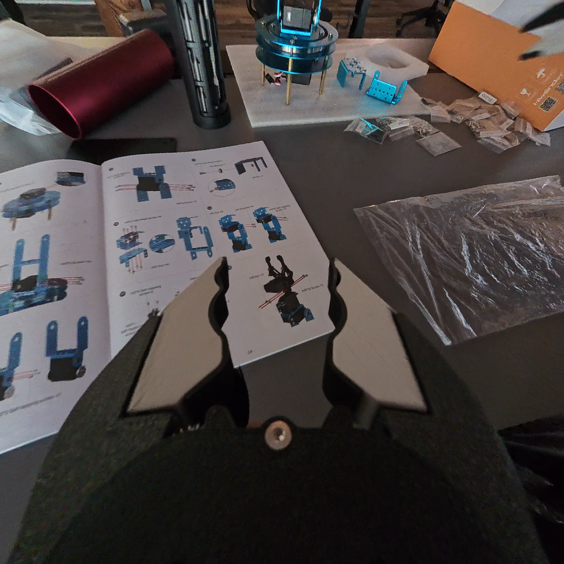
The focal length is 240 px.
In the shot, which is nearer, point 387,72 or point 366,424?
point 366,424

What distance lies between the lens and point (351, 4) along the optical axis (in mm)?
2950

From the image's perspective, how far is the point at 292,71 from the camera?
0.339 metres

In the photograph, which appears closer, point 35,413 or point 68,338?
point 35,413

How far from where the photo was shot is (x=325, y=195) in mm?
295

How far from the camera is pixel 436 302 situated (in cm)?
23.1

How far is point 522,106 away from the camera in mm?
400

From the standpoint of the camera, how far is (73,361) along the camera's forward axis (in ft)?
0.592

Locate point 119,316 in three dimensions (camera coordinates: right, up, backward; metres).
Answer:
(-0.139, -0.029, -0.202)

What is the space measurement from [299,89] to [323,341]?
435mm

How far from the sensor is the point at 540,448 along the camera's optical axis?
255mm

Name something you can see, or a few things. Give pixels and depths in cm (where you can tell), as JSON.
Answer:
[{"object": "orange box", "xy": [494, 58], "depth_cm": 41.2}, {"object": "red tube", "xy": [100, 79], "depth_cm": 30.3}, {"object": "crinkled clear plastic bag", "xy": [470, 253]}, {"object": "open instruction booklet", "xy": [171, 244], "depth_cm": 24.1}, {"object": "black cylinder", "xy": [201, 61], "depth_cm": 28.2}]

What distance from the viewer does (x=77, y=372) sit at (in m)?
0.177

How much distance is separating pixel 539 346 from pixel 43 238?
473 millimetres

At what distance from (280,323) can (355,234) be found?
136 mm

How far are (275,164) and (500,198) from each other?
0.982ft

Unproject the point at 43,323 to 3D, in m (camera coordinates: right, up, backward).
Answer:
(-0.191, -0.033, -0.189)

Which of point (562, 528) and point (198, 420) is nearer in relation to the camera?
point (198, 420)
